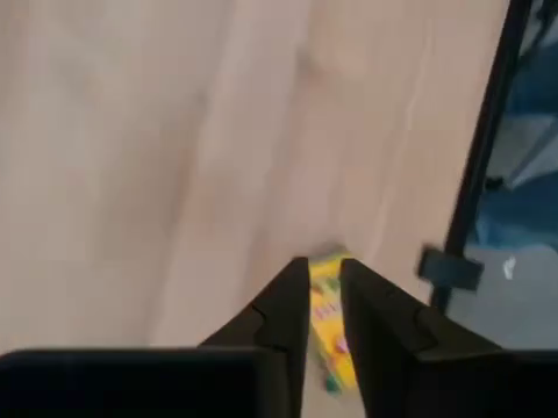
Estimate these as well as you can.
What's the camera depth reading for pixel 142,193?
0.220 m
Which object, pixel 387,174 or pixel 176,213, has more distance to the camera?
Pixel 387,174
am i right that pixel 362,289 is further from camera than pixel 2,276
No
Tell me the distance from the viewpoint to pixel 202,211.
0.231 m
